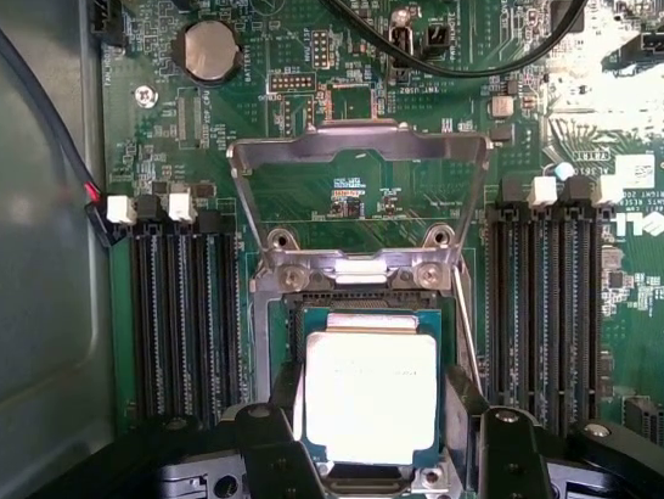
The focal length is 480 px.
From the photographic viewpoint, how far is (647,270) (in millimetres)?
163

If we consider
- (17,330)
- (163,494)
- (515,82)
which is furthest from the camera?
(515,82)

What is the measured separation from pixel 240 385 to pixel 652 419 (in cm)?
14.0

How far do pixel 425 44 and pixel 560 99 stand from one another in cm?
5.0

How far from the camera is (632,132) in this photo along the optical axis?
160mm

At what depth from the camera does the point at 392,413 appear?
0.467 ft

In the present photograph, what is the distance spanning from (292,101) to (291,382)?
0.309 feet

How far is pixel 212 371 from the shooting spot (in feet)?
0.561

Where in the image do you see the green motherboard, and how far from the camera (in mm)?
(311,56), 165 mm

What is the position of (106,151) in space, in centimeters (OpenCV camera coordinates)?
(-8.1, -3.5, 17.1)

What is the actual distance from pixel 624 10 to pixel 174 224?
16.8cm

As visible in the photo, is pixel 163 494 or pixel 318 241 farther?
pixel 318 241

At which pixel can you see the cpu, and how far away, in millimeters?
(371, 392), 143 millimeters

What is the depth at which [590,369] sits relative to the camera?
163 mm

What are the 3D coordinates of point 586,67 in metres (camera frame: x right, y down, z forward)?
(0.086, -0.062, 0.160)

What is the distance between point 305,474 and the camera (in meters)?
0.082

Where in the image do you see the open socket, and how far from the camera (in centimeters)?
[359,302], 16.3 centimeters

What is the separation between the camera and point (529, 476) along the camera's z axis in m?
0.081

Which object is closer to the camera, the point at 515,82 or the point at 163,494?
the point at 163,494

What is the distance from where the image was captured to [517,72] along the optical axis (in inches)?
6.36
